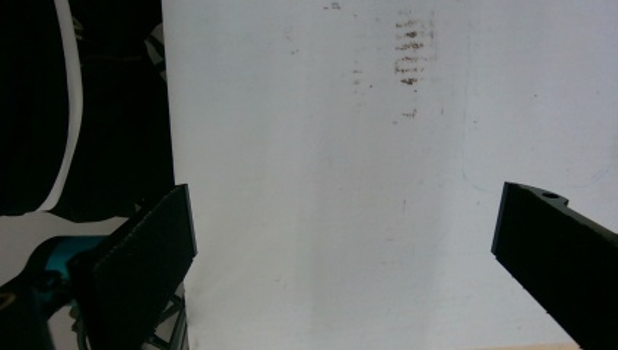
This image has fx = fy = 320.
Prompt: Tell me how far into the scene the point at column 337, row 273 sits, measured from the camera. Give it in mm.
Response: approx. 346 millimetres

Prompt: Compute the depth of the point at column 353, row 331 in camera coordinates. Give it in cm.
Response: approx. 35.9 centimetres

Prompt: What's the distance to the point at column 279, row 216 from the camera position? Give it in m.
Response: approx. 0.331 metres

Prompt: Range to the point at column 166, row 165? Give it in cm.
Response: approx. 43.6 centimetres

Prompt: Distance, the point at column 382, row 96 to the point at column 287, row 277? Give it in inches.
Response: approx. 8.5 inches

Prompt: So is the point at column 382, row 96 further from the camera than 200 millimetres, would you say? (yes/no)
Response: yes

